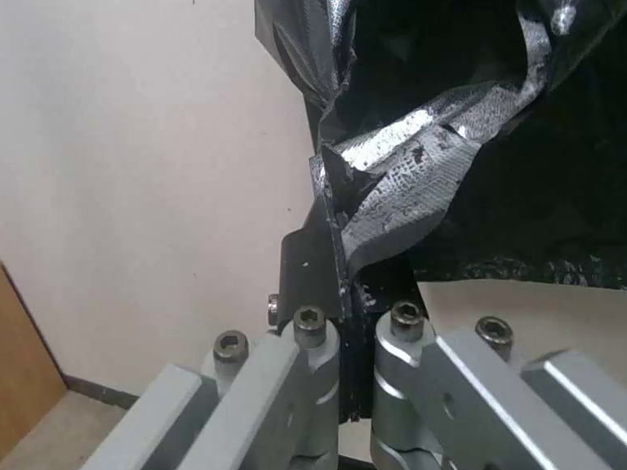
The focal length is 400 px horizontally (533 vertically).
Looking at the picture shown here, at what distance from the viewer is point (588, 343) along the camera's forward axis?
1.336 feet

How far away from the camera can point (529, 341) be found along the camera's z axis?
0.44m

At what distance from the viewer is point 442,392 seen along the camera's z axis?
0.08 metres

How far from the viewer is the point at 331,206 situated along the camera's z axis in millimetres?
122

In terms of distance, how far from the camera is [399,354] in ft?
0.31

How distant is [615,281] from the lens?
0.27m

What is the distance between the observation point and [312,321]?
0.10m

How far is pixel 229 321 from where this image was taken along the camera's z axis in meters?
0.72
